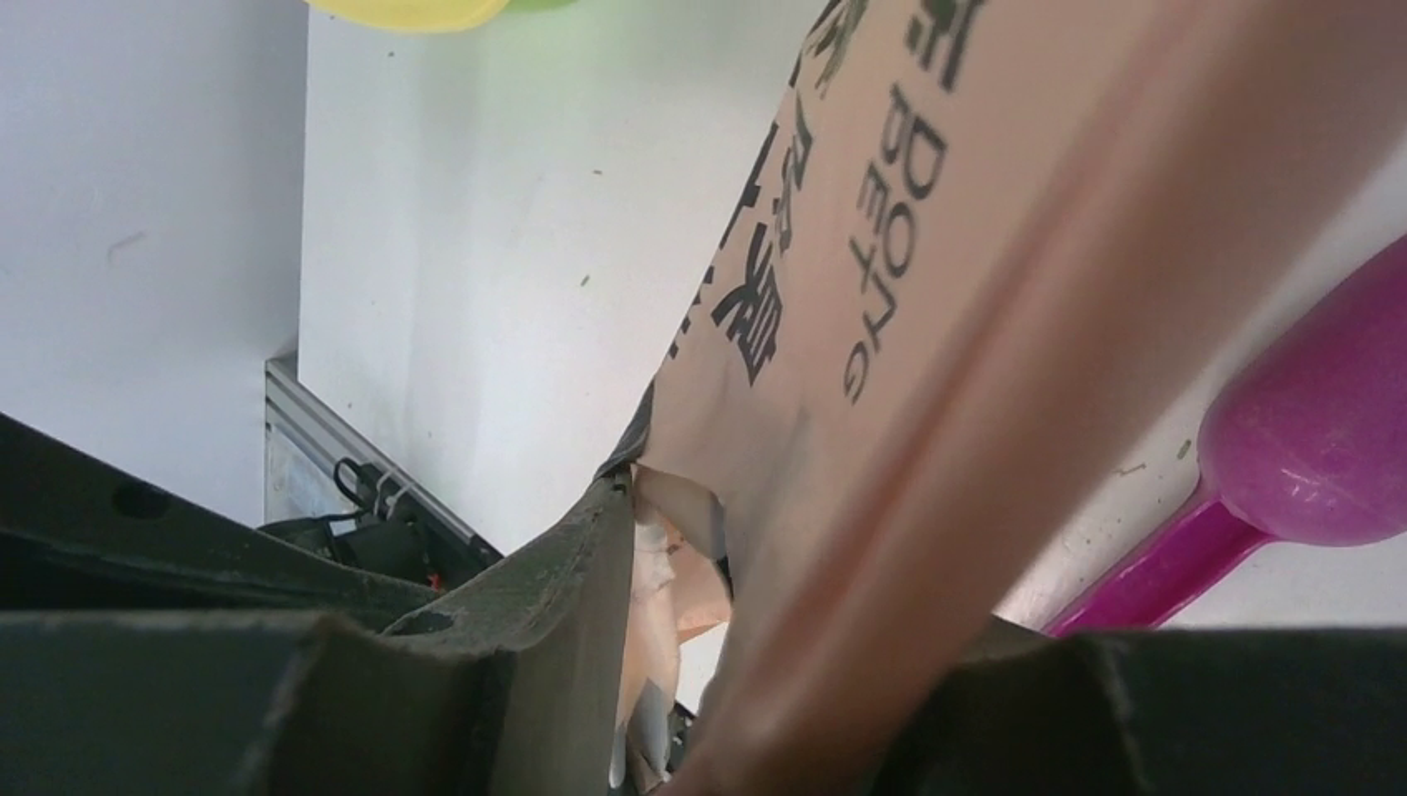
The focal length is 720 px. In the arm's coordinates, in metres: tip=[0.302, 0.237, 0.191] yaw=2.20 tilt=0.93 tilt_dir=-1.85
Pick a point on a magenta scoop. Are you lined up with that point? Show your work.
Magenta scoop: pixel (1301, 438)
Where the gripper would land if lowered vertically: (991, 367)
Error right in the picture: about 0.100 m
Error up in the picture: about -0.006 m
Picture right, in the arm's axes = (cos(yaw), sin(yaw)) = (cos(2.20), sin(2.20)) = (-0.589, 0.808)
Picture up, in the arm's axes = (-sin(yaw), cos(yaw)) = (-0.808, -0.589)
Move = error right * picture right + error up * picture up = 0.100 * (-0.589, 0.808) + (-0.006) * (-0.808, -0.589) = (-0.054, 0.084) m
Target = tip + move = (0.302, 0.237) + (-0.054, 0.084) = (0.248, 0.321) m
Length of the move = sqrt((-0.054)^2 + 0.084^2) = 0.100 m
Lined up (within 0.02 m)? 0.100 >= 0.02, so no
